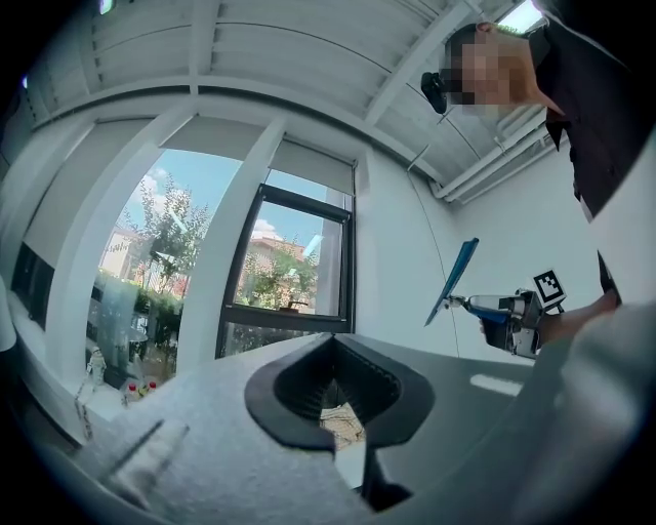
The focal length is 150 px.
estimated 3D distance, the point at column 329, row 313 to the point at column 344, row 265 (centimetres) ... 35.2
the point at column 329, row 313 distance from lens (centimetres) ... 102.6
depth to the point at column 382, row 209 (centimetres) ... 104.7
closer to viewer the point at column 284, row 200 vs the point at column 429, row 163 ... point at column 284, row 200
